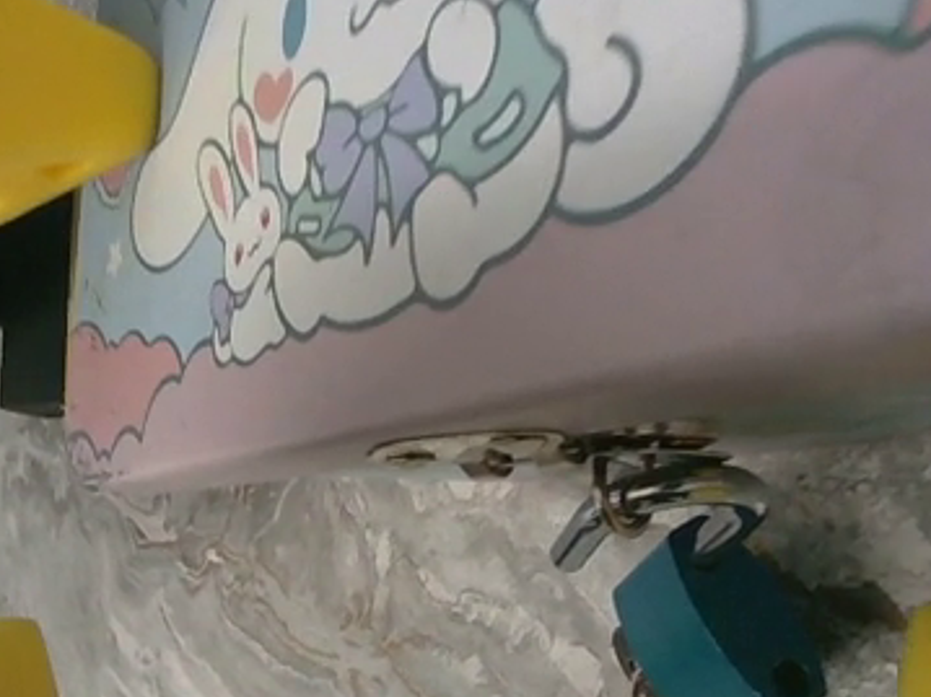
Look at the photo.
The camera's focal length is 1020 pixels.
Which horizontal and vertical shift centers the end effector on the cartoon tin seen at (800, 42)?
1.7 cm right, 6.0 cm up
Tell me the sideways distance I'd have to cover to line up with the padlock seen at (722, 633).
2.9 cm right
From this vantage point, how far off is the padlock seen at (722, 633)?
approximately 11.9 cm
